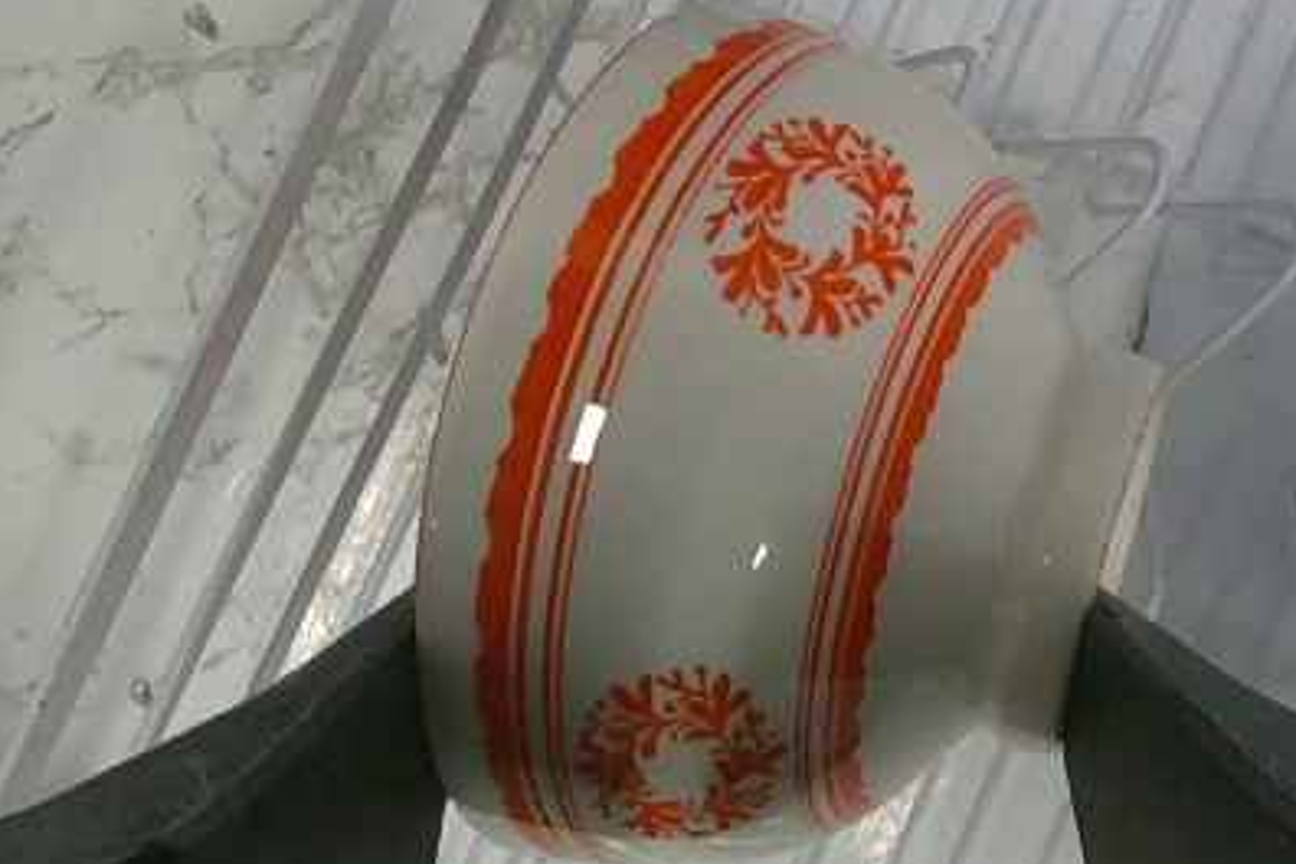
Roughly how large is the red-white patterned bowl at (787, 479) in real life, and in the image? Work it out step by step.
True size ≈ 8.8 cm
Opposite edges: (654, 863), (913, 84)
Size in pixels = √((913 − 654)² + (863 − 84)²) = 821 px
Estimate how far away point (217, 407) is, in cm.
28.0
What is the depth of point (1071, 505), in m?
0.14
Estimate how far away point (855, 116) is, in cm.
13.0
